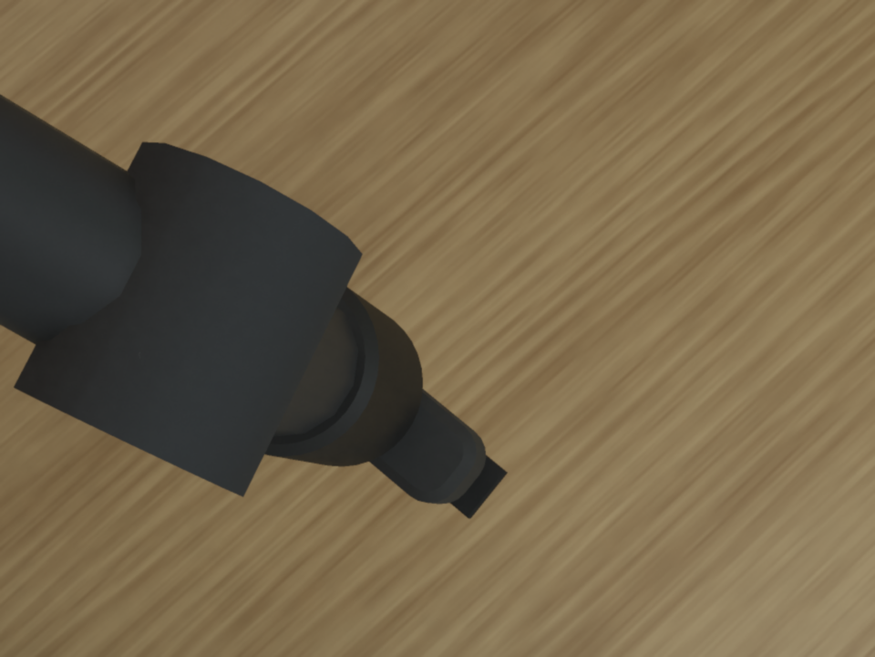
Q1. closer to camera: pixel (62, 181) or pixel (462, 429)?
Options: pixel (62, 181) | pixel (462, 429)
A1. pixel (62, 181)

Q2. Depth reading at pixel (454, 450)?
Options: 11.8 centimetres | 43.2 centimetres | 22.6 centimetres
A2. 43.2 centimetres

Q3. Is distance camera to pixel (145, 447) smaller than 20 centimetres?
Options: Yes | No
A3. No

